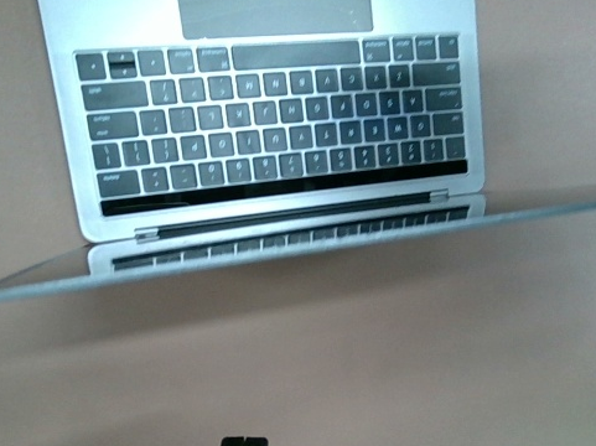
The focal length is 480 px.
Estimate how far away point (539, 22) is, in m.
0.374
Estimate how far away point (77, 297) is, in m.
0.322
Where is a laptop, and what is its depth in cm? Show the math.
Position in the image: (242, 105)
Edge pixels: (60, 113), (480, 113)
Size in pixels = 480 − 60 = 420 px
Physical size ≈ 30.1 cm
Depth = focal length × physical size / size in pixels = 480 × 30.1 / 420 = 34.4 cm
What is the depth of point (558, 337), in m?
0.419
